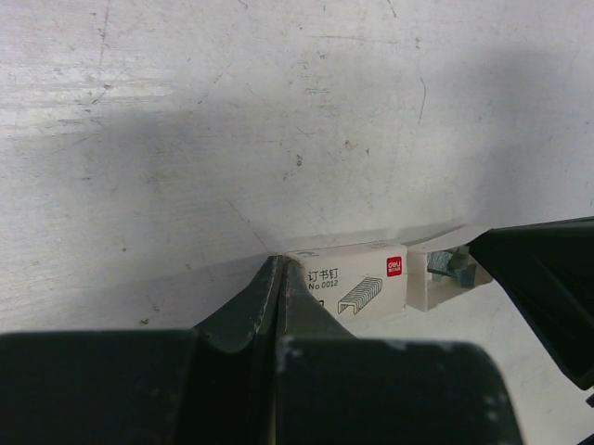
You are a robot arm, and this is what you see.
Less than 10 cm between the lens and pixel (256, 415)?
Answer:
yep
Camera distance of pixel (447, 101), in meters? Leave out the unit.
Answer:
0.175
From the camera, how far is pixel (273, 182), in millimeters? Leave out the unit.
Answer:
145
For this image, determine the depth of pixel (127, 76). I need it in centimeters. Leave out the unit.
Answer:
11.6
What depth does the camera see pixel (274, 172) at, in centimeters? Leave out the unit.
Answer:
14.4
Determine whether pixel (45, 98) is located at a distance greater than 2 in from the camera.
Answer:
yep
